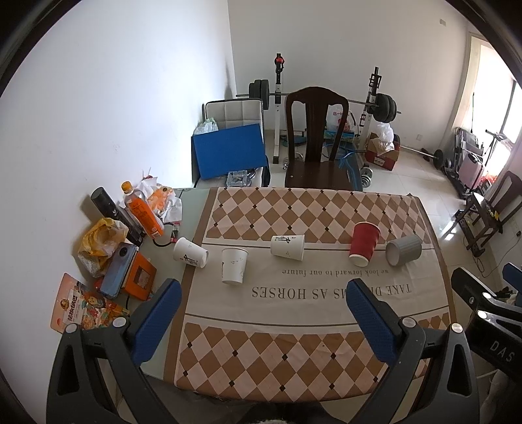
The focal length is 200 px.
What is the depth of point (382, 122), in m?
1.656
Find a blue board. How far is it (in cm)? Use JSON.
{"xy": [231, 149], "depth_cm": 119.3}
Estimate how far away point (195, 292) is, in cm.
51.9
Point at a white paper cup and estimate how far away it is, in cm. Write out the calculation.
Location: (187, 252)
Endpoints: (186, 264), (194, 243)
Apparent size = √((194 - 186)² + (264 - 243)²) = 22 px
Real size ≈ 6.4 cm
Distance = focal length × real size / apparent size = 200 × 6.4 / 22 = 58.2 cm
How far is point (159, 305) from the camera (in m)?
0.088
